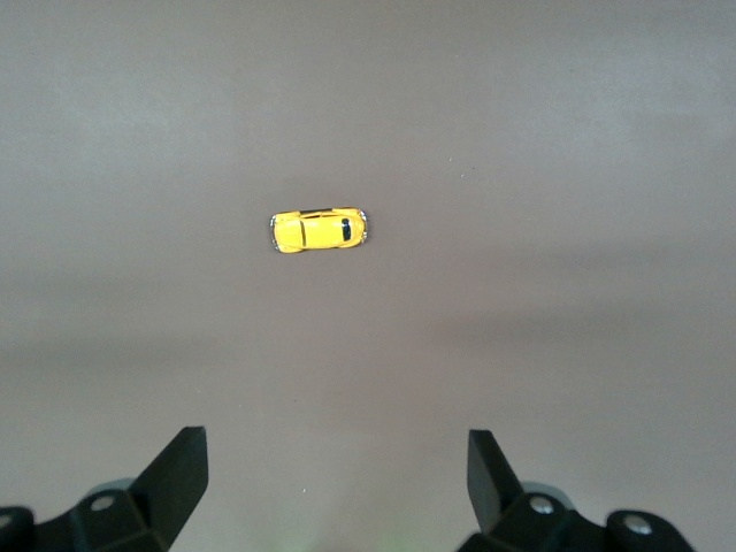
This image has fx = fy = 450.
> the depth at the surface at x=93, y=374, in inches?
22.9 in.
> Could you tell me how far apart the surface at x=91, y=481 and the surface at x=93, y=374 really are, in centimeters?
16.7 cm.
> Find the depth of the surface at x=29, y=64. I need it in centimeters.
49.2 cm.
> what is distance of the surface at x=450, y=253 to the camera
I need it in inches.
21.5 in.
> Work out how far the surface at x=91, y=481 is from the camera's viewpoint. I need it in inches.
24.5 in.
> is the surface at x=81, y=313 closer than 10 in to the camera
No.
